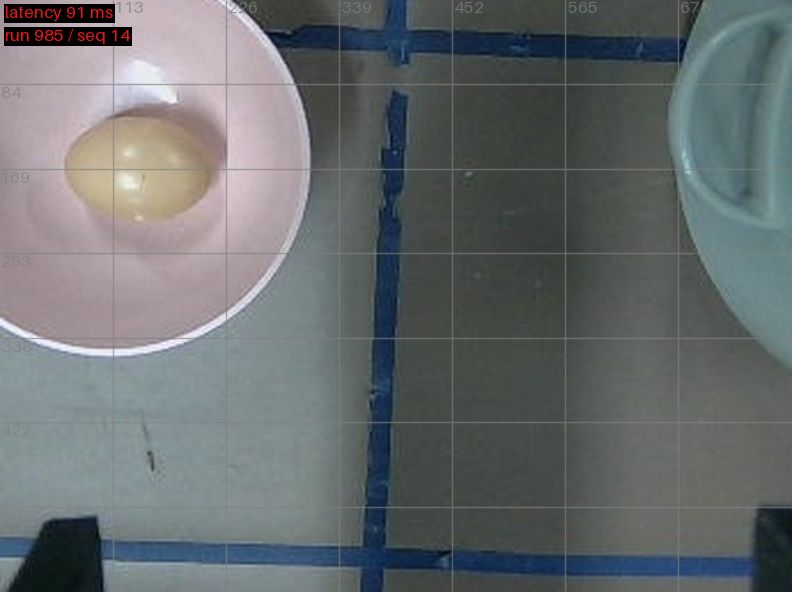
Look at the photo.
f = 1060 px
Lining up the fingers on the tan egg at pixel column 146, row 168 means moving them 9 centimetres left and 2 centimetres up.
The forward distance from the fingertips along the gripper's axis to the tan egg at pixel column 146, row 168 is 26 centimetres.
